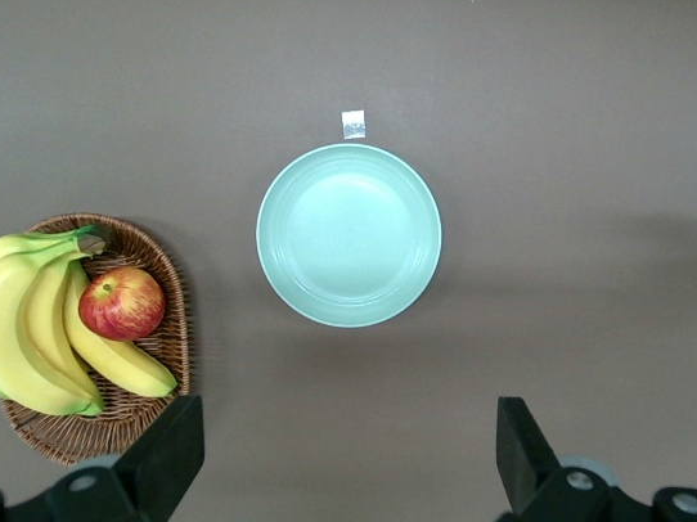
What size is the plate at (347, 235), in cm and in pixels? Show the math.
Physical size: about 19.9 cm
Opposite edges: (349, 143), (349, 328)
Size in the image = 328 - 143 = 185 px
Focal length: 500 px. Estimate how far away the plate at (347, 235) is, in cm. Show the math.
Distance = focal length * physical size / size in the image = 500 * 19.9 / 185 = 53.8 cm
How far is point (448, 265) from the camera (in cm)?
55.7
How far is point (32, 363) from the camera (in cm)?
45.4
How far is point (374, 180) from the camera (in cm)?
54.4
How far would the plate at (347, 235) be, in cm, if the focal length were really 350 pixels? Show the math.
Distance = focal length * physical size / size in the image = 350 * 19.9 / 185 = 37.6 cm
